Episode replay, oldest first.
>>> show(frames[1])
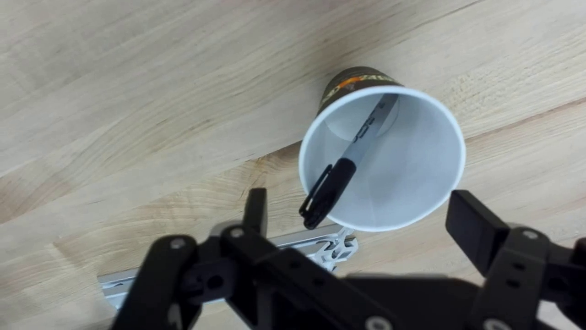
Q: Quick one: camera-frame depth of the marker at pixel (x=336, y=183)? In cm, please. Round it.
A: 20 centimetres.
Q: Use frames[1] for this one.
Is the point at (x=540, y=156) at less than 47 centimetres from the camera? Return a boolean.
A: True
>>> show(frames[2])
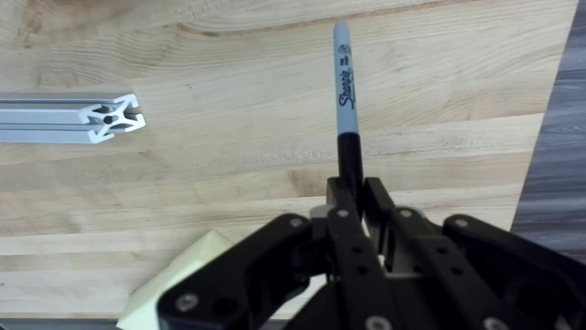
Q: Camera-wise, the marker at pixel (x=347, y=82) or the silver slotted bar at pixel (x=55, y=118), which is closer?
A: The marker.
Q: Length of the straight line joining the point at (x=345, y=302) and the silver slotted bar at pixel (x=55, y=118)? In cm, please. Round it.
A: 35 centimetres.
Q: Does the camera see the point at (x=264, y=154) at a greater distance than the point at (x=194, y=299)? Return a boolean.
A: True
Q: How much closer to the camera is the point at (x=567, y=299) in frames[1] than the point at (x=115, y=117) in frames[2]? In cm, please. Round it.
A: 22 centimetres.
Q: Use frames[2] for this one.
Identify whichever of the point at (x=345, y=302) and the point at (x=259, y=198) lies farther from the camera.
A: The point at (x=259, y=198).
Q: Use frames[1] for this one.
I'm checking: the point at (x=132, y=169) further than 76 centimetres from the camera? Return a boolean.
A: False
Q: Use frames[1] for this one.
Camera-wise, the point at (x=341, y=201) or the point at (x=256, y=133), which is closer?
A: The point at (x=341, y=201).
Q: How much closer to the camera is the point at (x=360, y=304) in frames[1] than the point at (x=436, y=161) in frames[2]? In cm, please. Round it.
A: 27 centimetres.
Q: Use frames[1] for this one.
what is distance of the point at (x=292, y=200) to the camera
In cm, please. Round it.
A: 33 centimetres.
